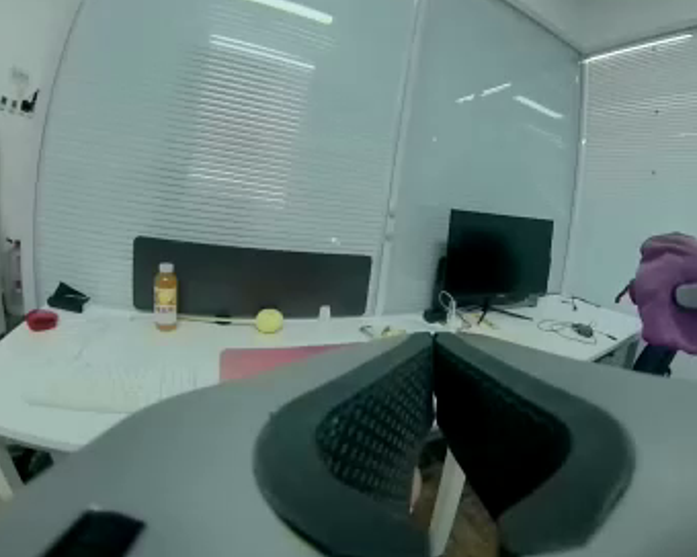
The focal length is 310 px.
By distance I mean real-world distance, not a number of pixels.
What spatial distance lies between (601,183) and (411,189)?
1260 mm

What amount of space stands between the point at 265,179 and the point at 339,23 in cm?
64.0

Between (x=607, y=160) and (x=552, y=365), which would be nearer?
(x=552, y=365)

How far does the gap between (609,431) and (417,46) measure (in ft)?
4.482

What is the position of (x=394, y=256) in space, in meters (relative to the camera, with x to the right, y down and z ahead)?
(0.180, -0.082, 1.237)

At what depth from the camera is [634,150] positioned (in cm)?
113.7

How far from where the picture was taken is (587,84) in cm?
131.6

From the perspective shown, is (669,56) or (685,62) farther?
(669,56)

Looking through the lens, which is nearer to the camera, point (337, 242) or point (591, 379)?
point (591, 379)

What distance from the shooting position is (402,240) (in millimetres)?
1229

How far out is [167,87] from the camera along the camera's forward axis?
32.69 inches

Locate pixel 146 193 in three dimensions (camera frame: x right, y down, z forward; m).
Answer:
(-0.641, -0.224, 0.915)

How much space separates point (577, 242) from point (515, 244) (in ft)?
2.518

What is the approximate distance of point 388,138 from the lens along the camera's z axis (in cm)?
109.0

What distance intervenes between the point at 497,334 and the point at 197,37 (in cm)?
149.3

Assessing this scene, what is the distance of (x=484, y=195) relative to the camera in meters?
1.304

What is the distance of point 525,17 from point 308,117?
139.8 cm

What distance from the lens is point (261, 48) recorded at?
86.6 cm

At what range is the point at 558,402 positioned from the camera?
6.3 centimetres

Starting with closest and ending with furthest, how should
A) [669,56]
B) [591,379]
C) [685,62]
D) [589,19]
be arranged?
[591,379] → [685,62] → [669,56] → [589,19]

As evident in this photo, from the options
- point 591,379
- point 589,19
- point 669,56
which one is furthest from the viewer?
point 589,19

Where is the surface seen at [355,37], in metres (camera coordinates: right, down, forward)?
(-0.021, -0.879, 0.934)

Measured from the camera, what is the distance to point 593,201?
1439 mm
